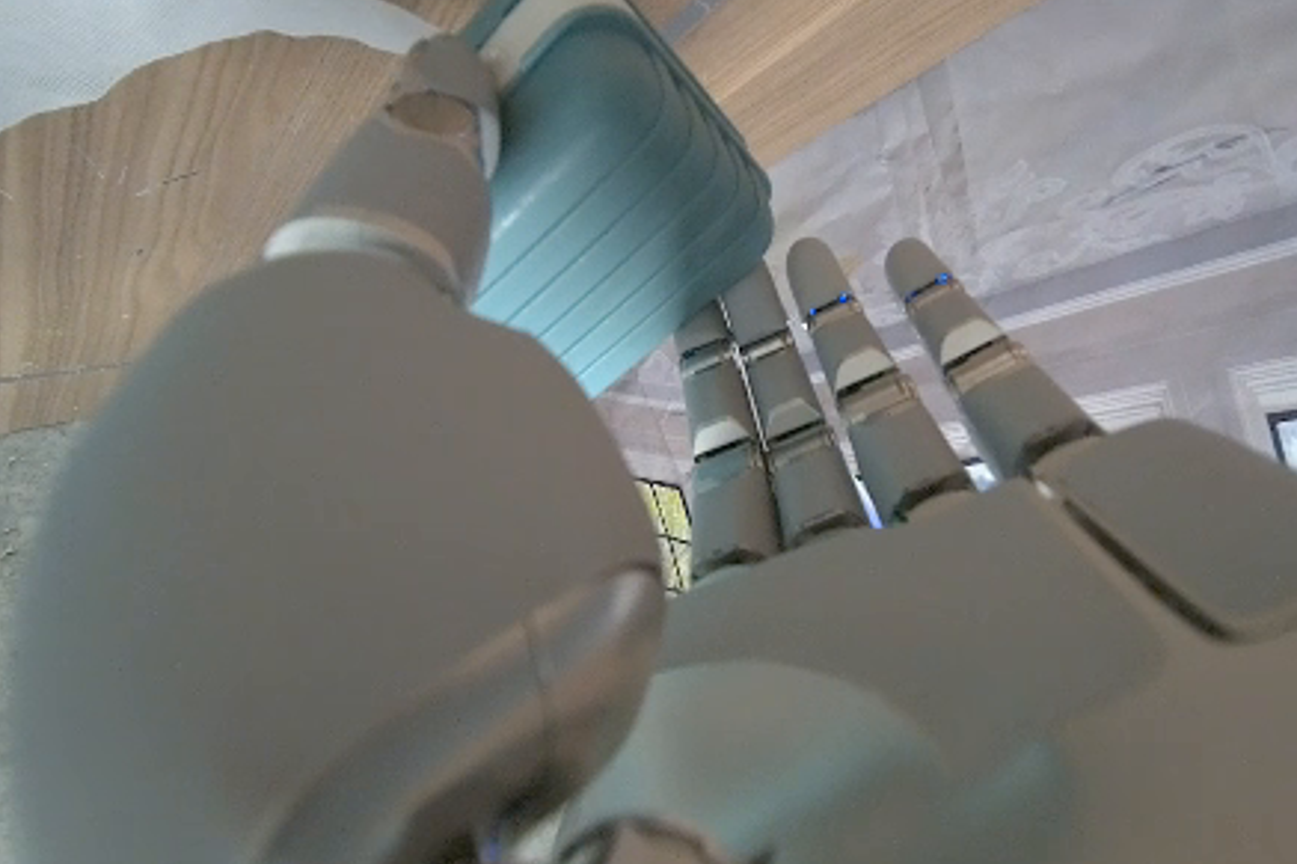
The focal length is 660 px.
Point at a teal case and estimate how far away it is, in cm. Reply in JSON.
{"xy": [627, 188], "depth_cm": 12.1}
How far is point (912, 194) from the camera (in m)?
0.56
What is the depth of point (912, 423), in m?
0.12
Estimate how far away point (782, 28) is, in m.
0.40
